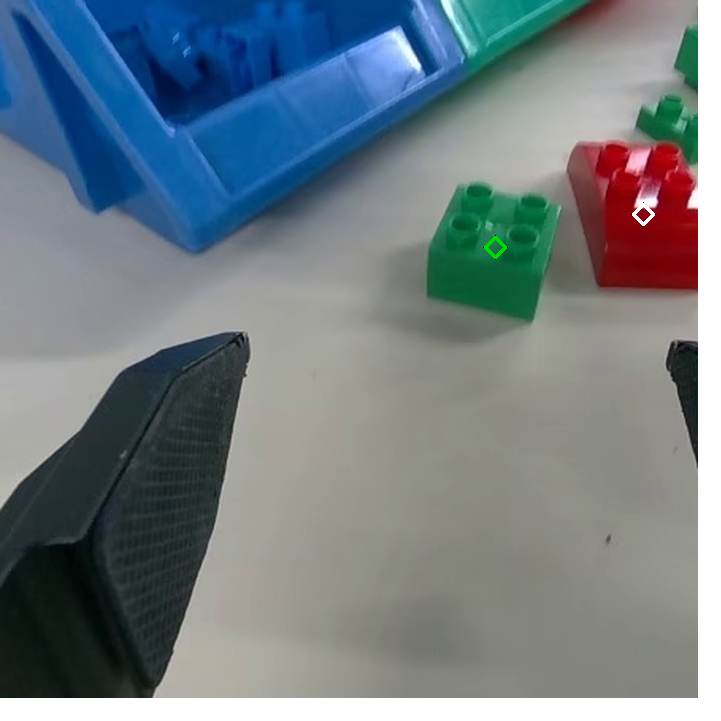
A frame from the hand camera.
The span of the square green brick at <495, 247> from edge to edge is 31 millimetres.
